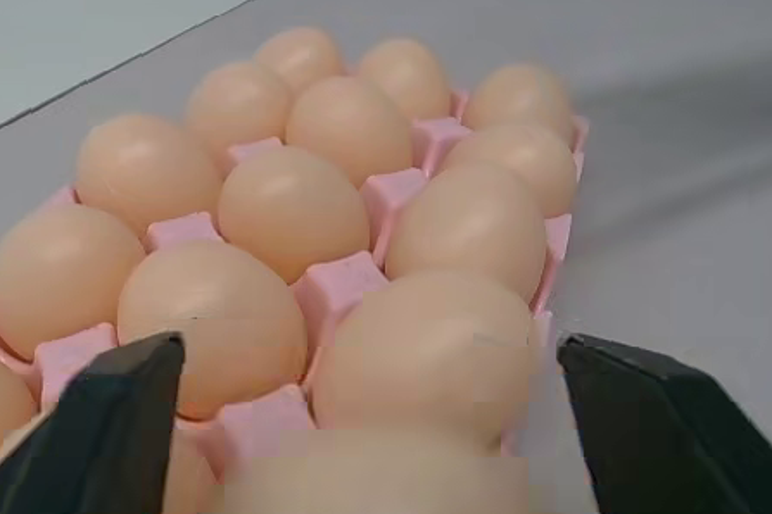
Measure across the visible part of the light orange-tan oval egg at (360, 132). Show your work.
Actual span ≈ 4.0 cm
Endpoints: (301, 94), (410, 164)
Span in the image = √((410 - 301)² + (164 - 94)²) = 130 px
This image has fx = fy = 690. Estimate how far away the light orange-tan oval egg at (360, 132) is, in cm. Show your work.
Depth = focal length · actual span / span in the image = 690 · 4.0 / 130 = 21.2 cm
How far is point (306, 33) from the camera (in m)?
0.256
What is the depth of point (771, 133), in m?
0.297
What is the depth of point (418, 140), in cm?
22.5
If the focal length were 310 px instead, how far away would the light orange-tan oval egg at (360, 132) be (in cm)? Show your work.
Depth = focal length · actual span / span in the image = 310 · 4.0 / 130 = 9.5 cm
